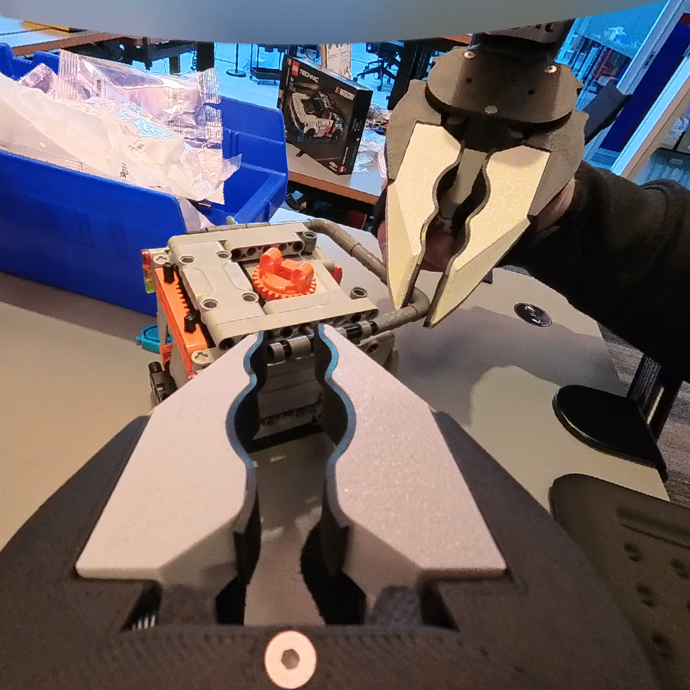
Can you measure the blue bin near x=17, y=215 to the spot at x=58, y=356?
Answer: ~9.4 cm
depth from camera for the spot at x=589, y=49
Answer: ~514.9 cm
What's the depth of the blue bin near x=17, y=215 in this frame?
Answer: ~24.6 cm
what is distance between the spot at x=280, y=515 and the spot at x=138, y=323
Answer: ~17.7 cm
